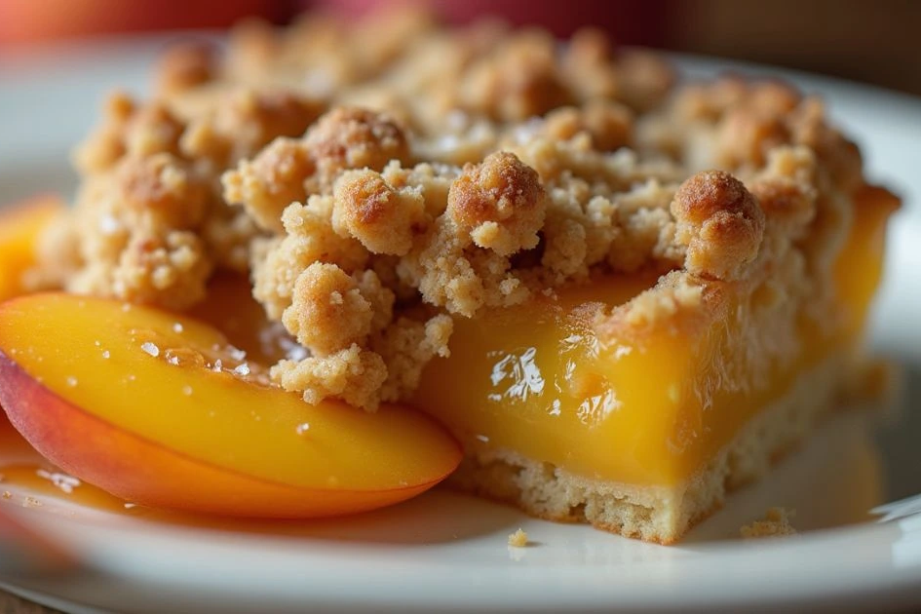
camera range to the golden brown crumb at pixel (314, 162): 25.4 centimetres
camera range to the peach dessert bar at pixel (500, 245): 23.6 centimetres
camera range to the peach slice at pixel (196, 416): 23.0 centimetres
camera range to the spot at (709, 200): 23.9 centimetres
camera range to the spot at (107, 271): 26.1 centimetres
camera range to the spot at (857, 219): 28.3 centimetres
